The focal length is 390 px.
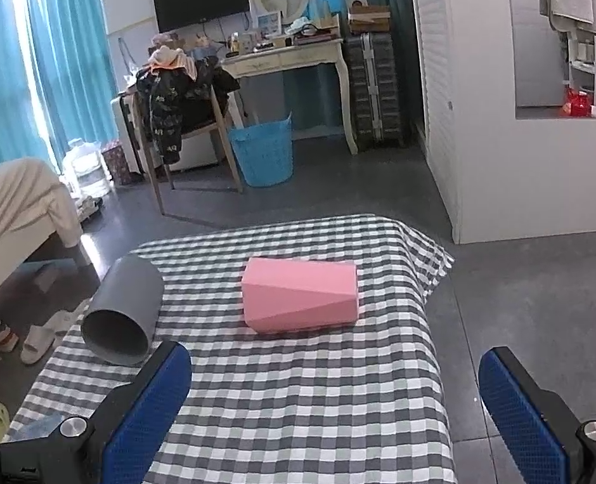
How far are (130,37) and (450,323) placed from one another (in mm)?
3028

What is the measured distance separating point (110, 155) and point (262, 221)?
5.655 feet

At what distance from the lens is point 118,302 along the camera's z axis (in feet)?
1.093

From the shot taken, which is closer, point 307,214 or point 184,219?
point 307,214

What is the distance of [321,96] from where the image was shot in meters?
2.546

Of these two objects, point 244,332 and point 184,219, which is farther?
point 184,219

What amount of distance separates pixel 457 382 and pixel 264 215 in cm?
120.1

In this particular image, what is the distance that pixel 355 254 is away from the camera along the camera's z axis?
1.447ft

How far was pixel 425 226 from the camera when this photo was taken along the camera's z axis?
1.459 m

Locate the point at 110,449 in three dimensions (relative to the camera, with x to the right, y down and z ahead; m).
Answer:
(-0.040, 0.043, 0.067)

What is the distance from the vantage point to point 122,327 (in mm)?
389

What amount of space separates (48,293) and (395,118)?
6.956 ft

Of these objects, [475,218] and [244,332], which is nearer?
[244,332]

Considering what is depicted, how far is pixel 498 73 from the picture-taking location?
3.176 ft

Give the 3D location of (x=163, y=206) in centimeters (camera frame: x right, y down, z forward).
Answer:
(-78.6, -20.4, 218.5)

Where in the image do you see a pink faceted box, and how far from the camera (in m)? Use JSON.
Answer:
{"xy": [298, 299], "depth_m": 0.326}

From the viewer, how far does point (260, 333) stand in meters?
0.360

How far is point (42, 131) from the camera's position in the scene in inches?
120.82

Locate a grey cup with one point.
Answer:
[123,314]
